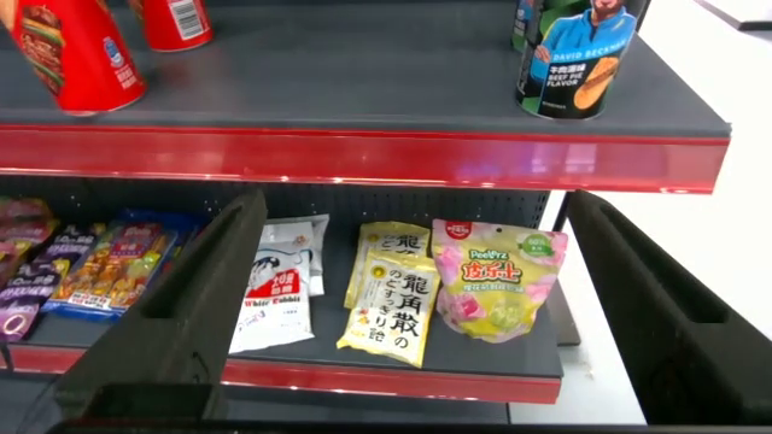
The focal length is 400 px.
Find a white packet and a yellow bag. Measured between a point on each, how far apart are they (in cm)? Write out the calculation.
White packet: at (274, 315), depth ≈ 63.8 cm
Yellow bag: at (387, 329), depth ≈ 61.8 cm
Gap in the image plane ≈ 18.3 cm
Depth gap = 63.8 - 61.8 = 2.0 cm
Distance = sqrt(gap in the image plane^2 + depth gap^2) = sqrt(18.3^2 + 2.0^2) = 18.4 cm
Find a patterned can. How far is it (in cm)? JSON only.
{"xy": [65, 35], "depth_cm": 27.0}
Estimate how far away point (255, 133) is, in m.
0.29
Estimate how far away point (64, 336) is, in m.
0.65
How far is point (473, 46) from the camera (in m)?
0.39
